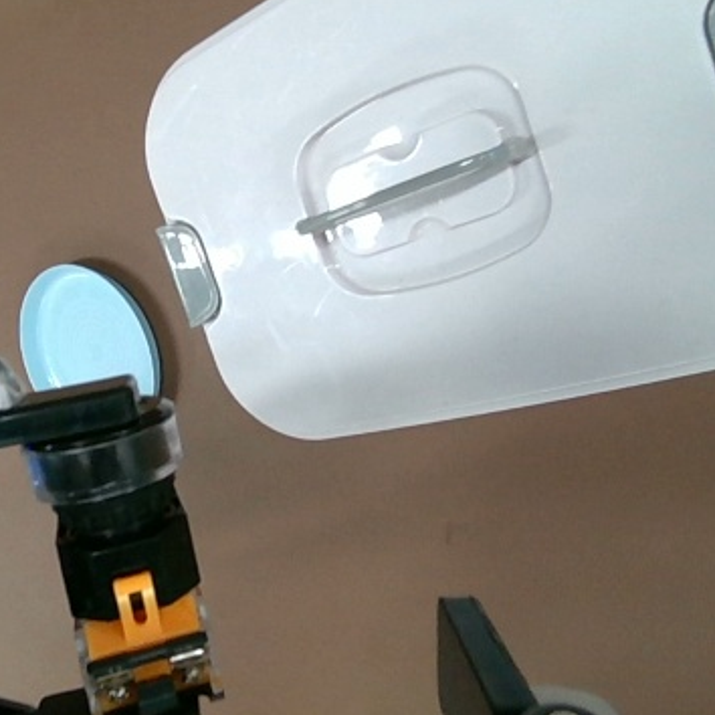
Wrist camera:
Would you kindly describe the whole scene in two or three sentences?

A large white plastic lid with a grey handle and a grey clip takes up the upper right of a plain brown surface. To its left is a light blue round dish, with a black and orange device that looks like a rotary switch in front of it. A dark, pointed part, probably a gripper finger, reaches in from the bottom edge.

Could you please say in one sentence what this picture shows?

It shows a white plastic lid or container with a grey handle, a small light blue round dish and a black and orange switch-like device on a brown surface.

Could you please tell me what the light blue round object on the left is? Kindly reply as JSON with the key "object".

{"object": "a small round dish or lid"}

what correction lines the end effector up with the orange switch @ <124, 550>? horizontal and vertical

Left by 2.0 cm; up by 0.7 cm.

how far do I still have to push forward to be even with the orange switch @ <124, 550>

Roughly 1.9 cm.

